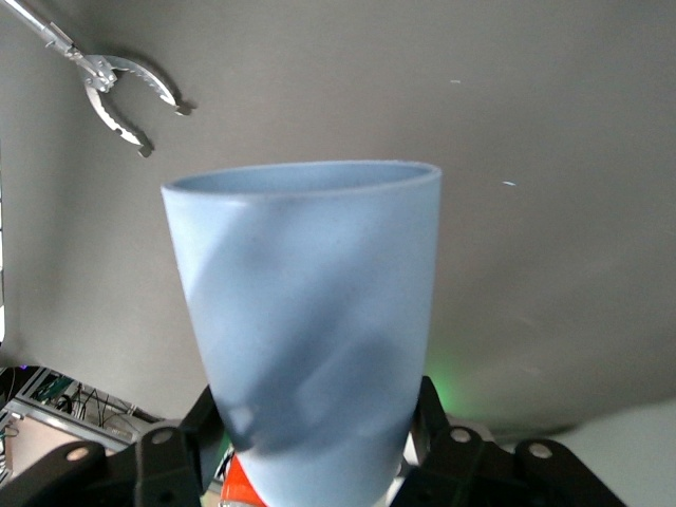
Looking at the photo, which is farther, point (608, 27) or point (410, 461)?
point (608, 27)

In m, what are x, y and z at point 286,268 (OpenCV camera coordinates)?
(-0.012, 0.003, 0.087)

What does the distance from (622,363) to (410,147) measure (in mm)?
540

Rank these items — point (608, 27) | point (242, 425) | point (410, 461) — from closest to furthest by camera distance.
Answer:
point (242, 425)
point (410, 461)
point (608, 27)

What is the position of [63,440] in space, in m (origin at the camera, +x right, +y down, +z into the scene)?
(-1.014, 0.681, 1.482)

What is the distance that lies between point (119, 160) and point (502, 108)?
546 millimetres

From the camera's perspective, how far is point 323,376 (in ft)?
0.34

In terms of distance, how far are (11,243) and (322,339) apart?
99.3cm

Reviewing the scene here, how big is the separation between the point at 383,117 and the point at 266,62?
153 mm

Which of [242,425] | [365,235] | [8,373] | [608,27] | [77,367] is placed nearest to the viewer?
[365,235]

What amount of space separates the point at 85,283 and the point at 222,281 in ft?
3.08

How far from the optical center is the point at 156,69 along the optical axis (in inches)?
20.24

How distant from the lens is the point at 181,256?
0.330 feet

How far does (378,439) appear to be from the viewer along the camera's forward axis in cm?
11.8

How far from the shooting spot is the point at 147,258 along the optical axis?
0.77 meters

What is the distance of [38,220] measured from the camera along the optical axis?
2.491ft

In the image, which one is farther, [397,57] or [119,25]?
[119,25]

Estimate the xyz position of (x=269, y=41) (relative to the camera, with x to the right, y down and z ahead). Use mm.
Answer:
(-81, -243, 463)

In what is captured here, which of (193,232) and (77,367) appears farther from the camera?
(77,367)

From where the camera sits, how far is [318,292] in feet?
0.29

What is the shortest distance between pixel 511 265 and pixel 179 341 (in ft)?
2.44

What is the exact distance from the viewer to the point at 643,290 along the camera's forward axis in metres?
0.58

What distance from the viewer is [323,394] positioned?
0.343 feet
